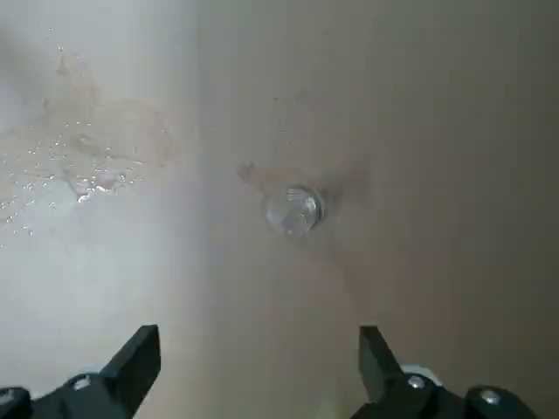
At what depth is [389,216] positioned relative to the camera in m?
0.604

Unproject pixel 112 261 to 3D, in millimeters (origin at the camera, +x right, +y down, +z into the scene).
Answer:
(-312, 94, 623)

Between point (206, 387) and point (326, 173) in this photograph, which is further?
point (206, 387)

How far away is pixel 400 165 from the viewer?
59.3cm

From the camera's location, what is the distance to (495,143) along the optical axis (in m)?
0.586

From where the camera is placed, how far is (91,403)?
0.085 meters

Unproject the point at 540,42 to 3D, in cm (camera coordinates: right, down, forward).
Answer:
(43.5, -28.3, 56.4)

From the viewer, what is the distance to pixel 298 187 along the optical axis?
0.600 metres

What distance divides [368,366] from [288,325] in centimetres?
52.7

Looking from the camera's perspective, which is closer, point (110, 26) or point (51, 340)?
point (110, 26)

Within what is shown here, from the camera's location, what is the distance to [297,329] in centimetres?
63.3

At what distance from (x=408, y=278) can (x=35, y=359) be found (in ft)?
2.383

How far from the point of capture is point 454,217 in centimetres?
60.3

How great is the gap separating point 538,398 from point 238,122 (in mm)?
764

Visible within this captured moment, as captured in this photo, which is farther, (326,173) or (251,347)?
(251,347)

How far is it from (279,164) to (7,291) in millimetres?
565

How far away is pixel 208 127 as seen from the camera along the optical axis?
1.935 feet
